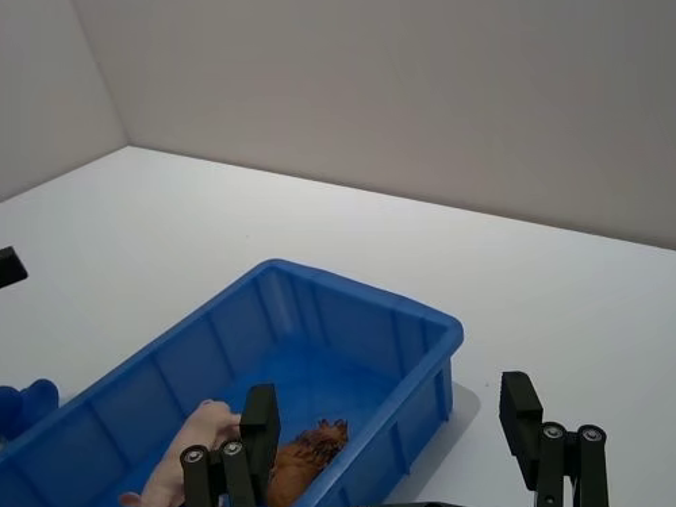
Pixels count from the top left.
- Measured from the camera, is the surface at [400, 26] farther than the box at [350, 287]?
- Yes
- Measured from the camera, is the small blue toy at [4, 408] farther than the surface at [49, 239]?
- No
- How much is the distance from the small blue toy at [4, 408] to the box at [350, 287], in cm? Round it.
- 26 centimetres
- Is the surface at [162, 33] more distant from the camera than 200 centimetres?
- No
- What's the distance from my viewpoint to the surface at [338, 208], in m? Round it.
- 0.62 metres
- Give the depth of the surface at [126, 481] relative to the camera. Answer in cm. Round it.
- 35 centimetres
